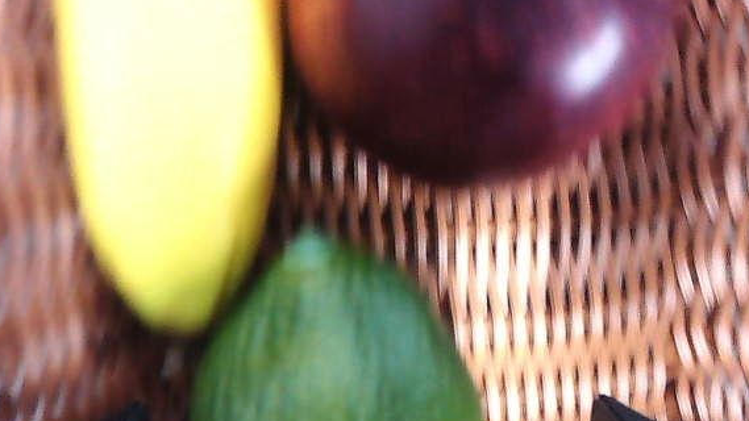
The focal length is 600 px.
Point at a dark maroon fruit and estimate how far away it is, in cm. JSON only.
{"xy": [482, 48], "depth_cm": 9.0}
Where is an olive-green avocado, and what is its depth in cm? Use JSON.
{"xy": [338, 416], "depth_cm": 10.0}
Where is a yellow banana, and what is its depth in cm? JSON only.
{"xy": [167, 128], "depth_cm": 10.2}
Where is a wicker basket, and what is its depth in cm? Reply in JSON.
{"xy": [574, 297], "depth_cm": 16.3}
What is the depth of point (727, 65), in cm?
13.9
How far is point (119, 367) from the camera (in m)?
0.13
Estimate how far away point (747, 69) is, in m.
0.14
